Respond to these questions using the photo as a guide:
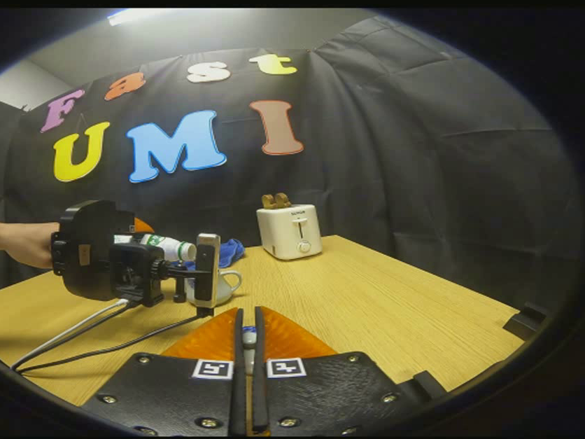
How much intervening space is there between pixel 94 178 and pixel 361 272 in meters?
0.930

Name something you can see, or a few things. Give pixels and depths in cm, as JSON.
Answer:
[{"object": "teapot lid", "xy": [248, 337], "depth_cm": 9.8}]

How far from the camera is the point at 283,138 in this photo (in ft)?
2.469

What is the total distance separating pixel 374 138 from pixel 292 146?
0.290m

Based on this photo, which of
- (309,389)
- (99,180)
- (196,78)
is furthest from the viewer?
(196,78)

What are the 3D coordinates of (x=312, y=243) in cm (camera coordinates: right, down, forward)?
(5.1, 6.4, 56.6)

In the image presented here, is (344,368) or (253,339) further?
(253,339)

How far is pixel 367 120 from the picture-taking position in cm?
70.6

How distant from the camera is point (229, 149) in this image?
715 millimetres

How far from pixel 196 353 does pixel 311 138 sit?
80.9cm

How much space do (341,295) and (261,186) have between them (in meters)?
0.532

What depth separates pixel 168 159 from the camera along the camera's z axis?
2.220 feet

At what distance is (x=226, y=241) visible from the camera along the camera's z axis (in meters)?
0.757

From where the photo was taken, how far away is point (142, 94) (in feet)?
2.171

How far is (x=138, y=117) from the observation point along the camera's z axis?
654 mm

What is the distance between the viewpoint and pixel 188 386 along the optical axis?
1.91 inches

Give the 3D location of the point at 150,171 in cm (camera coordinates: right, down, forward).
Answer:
(-46.8, -20.2, 66.7)
